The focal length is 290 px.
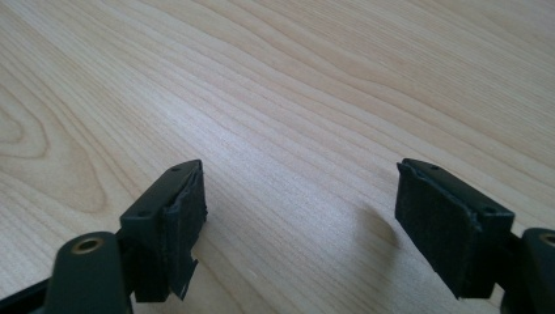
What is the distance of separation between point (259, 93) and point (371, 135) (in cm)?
5.6

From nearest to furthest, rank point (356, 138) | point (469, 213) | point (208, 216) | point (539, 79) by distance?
point (469, 213), point (208, 216), point (356, 138), point (539, 79)

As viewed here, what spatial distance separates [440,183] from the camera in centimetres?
7.3

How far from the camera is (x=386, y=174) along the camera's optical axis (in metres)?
0.12

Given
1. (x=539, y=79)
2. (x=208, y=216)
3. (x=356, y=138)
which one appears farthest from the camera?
(x=539, y=79)

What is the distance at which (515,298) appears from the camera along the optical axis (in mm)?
57

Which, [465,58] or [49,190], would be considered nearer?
[49,190]

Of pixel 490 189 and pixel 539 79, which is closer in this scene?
pixel 490 189

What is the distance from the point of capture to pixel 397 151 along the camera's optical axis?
0.13 m

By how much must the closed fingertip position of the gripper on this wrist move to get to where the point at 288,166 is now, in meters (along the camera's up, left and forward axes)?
(0.002, 0.004, 0.006)

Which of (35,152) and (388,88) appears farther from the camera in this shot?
(388,88)

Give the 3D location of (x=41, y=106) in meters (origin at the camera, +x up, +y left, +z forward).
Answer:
(0.022, 0.104, 0.125)

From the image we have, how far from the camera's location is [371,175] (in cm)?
12.0

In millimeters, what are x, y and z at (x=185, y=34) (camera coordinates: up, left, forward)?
(68, 51, 158)

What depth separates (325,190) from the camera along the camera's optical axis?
0.12 meters

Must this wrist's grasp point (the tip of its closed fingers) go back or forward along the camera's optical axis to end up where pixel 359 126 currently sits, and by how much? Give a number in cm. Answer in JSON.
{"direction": "forward", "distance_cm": 2.1}

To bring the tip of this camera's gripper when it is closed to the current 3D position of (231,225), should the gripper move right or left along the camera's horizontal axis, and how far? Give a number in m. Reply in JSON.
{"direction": "left", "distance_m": 0.026}

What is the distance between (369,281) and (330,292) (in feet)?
0.05

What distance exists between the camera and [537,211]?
0.385 ft

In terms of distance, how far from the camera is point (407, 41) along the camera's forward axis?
6.73 inches

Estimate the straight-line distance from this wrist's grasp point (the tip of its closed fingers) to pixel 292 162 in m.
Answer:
0.009

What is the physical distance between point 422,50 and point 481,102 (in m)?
0.04

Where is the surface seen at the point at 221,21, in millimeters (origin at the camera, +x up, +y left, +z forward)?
(80, 32, 167)

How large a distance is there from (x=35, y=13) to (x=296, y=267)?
193 mm

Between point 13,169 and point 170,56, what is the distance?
0.08m

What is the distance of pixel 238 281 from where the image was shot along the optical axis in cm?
9.4

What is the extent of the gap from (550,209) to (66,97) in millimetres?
216
